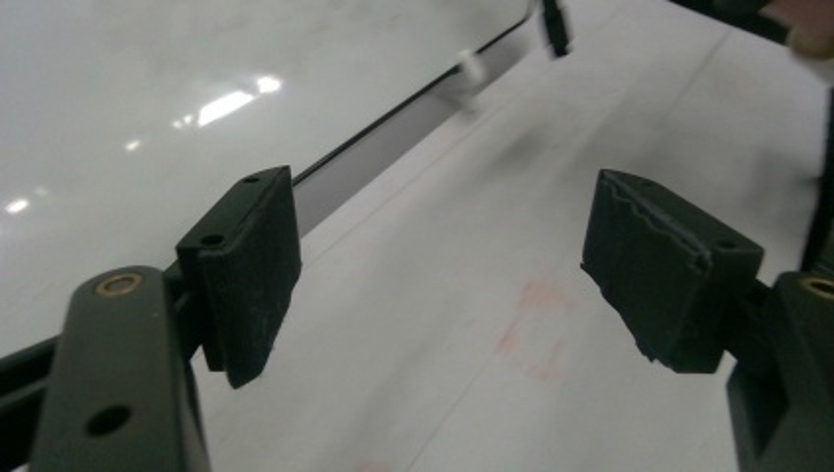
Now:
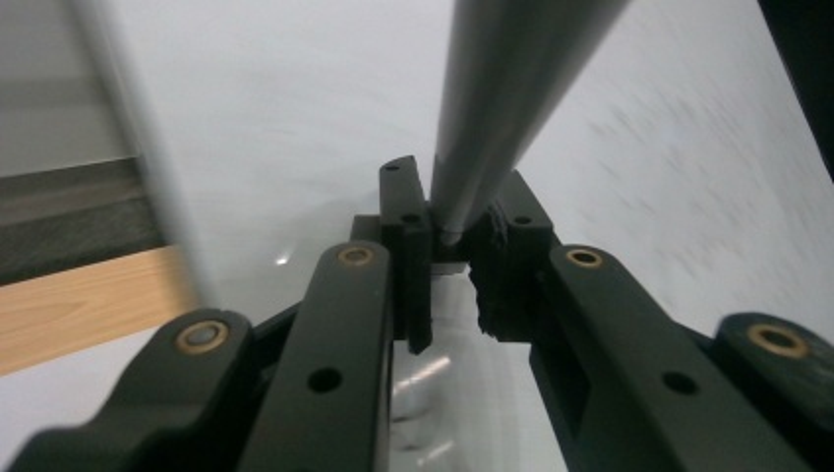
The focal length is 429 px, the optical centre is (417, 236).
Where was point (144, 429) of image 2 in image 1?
on the gripper
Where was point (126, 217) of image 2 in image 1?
out of view
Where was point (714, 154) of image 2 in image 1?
out of view
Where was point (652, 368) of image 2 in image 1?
on the gripper
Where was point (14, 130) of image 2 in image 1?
out of view
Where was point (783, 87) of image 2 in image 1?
out of view
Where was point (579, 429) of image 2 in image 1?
on the gripper
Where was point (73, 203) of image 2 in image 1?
out of view
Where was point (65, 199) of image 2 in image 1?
out of view
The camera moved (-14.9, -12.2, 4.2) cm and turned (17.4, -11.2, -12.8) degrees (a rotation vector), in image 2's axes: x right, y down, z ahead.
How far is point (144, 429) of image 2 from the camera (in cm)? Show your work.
In image 1: it moves with the camera, so can't triangulate
Depth ≈ 4.5 cm
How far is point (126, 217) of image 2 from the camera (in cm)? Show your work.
In image 1: out of view, so can't triangulate
Depth ≈ 128.0 cm
